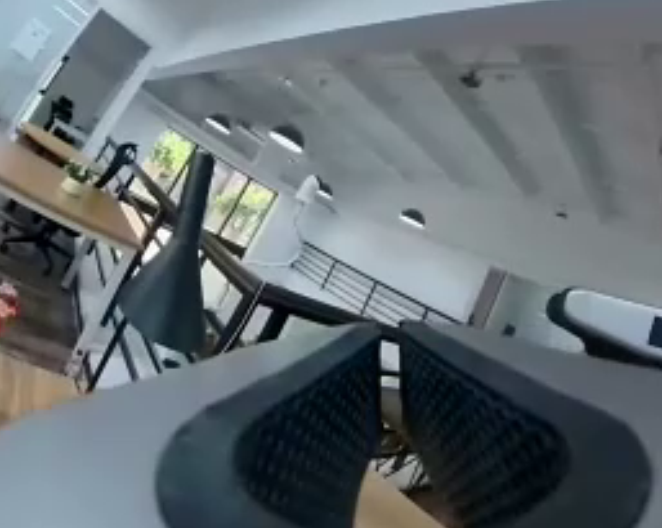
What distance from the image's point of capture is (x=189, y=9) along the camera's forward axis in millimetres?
4360

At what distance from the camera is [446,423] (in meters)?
0.094

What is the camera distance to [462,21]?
3.727 feet

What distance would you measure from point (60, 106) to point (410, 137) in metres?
4.902

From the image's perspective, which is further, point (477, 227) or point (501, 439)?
point (477, 227)

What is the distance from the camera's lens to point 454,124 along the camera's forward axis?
4586 mm

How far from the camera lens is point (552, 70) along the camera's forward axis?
272.6 centimetres

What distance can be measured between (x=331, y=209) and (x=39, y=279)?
632.4cm

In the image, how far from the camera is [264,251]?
7.993 metres

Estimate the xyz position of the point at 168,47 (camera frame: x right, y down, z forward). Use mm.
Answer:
(-2283, -2719, 4517)

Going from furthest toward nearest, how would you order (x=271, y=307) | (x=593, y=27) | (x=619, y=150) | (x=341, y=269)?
(x=341, y=269), (x=619, y=150), (x=271, y=307), (x=593, y=27)

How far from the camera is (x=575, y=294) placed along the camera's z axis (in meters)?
0.235

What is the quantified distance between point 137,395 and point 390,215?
24.079 ft

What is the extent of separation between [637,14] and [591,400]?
1.205m

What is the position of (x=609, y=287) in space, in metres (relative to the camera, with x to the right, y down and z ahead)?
(4.024, 0.594, 5.083)

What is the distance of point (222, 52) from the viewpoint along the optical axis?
272.6 centimetres

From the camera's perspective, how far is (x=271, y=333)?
1553 millimetres

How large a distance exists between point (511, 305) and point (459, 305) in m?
0.874

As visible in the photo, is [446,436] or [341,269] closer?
[446,436]

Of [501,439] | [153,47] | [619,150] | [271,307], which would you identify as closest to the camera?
[501,439]

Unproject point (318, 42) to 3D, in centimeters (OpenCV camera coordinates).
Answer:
(-9.6, -115.2, 182.9)

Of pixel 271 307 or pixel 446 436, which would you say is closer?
pixel 446 436

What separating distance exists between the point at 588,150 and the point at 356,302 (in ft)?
17.202
